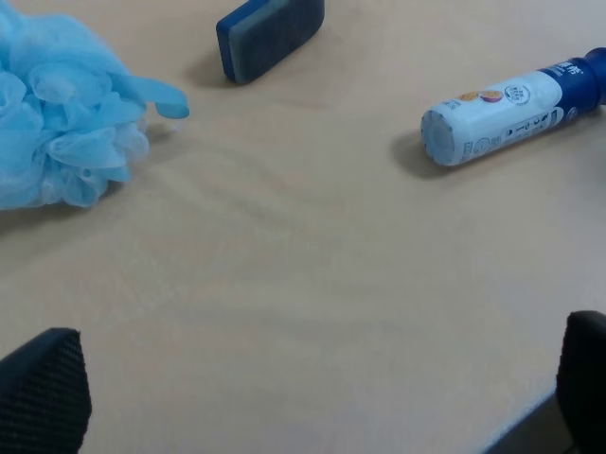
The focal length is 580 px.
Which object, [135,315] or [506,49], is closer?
[135,315]

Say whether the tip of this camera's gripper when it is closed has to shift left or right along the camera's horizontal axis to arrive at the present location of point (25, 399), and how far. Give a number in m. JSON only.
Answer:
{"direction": "left", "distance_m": 0.050}

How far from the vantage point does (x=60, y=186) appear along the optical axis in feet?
1.267

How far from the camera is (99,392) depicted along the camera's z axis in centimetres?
35.2

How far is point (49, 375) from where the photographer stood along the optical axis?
0.105 metres

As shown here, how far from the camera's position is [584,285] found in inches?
16.00

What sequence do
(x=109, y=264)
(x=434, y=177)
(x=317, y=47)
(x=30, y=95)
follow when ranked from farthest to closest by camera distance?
(x=317, y=47), (x=434, y=177), (x=109, y=264), (x=30, y=95)

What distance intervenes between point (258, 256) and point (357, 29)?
0.265 meters

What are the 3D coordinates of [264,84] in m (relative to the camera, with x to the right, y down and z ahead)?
(-0.036, -0.125, 0.504)

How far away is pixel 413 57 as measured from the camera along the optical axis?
1.742 ft

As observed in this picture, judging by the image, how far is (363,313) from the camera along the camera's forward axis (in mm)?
387

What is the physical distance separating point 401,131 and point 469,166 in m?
0.062

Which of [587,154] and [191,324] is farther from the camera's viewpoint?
[587,154]

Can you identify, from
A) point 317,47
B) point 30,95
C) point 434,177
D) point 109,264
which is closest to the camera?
point 30,95

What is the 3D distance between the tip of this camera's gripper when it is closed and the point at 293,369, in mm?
251

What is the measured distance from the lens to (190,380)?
1.172 ft

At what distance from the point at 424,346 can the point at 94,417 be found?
8.15 inches

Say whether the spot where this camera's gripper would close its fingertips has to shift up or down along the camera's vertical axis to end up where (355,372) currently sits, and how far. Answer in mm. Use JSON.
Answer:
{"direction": "down", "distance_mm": 63}

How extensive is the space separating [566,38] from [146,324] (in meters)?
0.463

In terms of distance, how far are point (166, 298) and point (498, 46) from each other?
38.2 cm

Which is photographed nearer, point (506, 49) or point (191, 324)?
point (191, 324)

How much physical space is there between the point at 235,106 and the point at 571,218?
281 millimetres

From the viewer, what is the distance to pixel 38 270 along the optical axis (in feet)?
1.298

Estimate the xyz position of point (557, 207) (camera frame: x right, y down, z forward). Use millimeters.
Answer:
(191, -15, 443)

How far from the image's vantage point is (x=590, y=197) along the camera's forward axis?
451 mm

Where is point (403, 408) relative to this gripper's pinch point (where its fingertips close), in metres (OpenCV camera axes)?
(0.056, 0.082, 0.233)

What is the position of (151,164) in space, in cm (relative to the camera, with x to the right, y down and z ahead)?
(-12.0, -5.0, 45.0)
